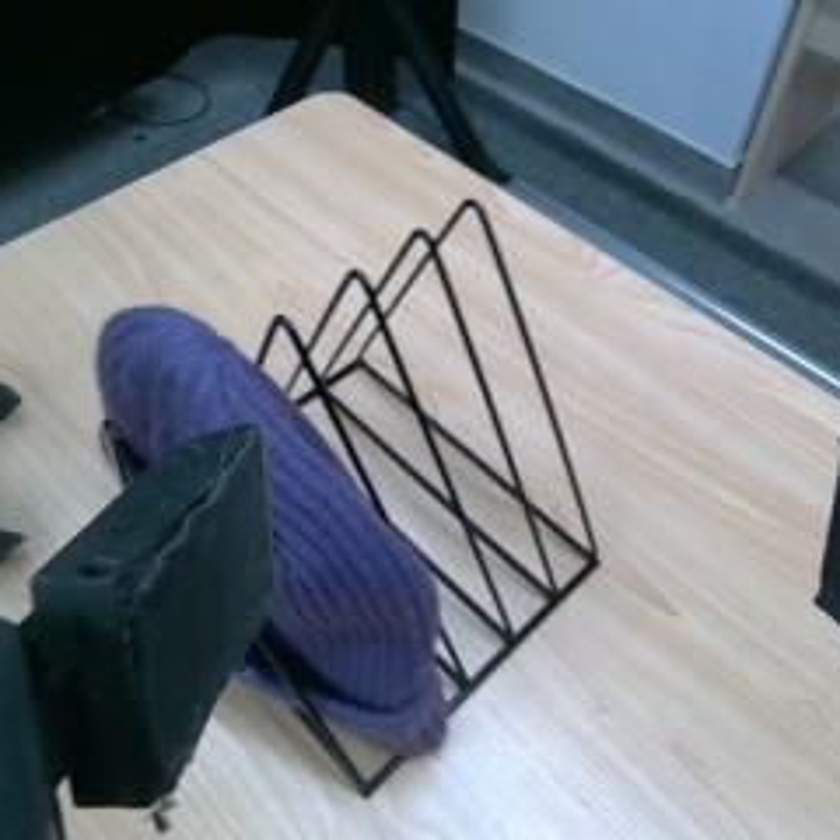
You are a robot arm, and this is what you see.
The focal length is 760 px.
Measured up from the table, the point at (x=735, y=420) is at 0 mm.
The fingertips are 267 mm off the table.
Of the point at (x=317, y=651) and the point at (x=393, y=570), the point at (x=317, y=651) is lower.
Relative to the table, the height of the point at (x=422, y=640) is 96 mm.
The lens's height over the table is 362 mm.
